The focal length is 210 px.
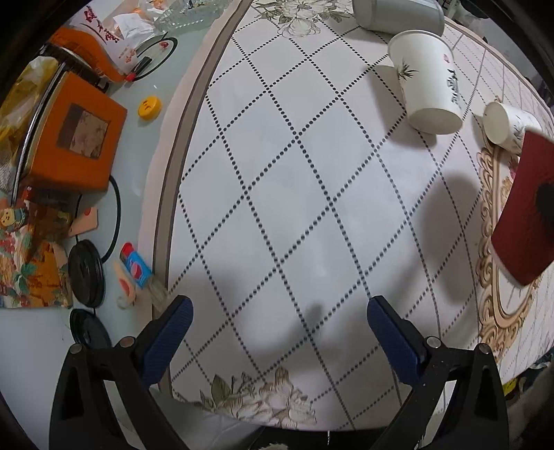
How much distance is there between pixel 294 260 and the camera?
16.5 centimetres

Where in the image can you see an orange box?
(77, 134)

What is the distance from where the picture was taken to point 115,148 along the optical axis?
0.195 m

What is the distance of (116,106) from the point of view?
0.173 meters

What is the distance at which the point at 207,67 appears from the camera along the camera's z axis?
18.1 centimetres

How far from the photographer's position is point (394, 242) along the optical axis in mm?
157

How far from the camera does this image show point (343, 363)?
0.518ft

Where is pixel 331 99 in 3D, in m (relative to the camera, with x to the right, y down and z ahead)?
(0.049, -0.126, 0.165)

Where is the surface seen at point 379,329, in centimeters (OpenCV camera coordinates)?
(5.2, 4.9, 9.3)

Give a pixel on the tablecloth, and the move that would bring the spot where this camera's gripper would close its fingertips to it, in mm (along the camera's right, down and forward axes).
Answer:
(294,207), offset (13, -56, 36)

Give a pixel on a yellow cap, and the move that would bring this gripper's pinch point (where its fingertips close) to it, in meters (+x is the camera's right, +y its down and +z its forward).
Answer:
(149, 106), offset (-0.149, -0.182, 0.049)

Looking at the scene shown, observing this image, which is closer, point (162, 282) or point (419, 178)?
point (419, 178)

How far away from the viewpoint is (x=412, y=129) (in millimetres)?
156

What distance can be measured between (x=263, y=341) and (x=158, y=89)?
0.312 meters

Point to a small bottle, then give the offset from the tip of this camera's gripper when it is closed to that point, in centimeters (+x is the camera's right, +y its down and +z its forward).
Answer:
(138, 270), offset (-13.7, 0.1, 4.3)

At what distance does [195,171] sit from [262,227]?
8.2 centimetres

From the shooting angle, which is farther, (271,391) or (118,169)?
(118,169)

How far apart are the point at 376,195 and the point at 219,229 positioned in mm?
134

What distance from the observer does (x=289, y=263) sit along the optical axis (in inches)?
6.53

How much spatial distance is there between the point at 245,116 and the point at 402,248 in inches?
7.11
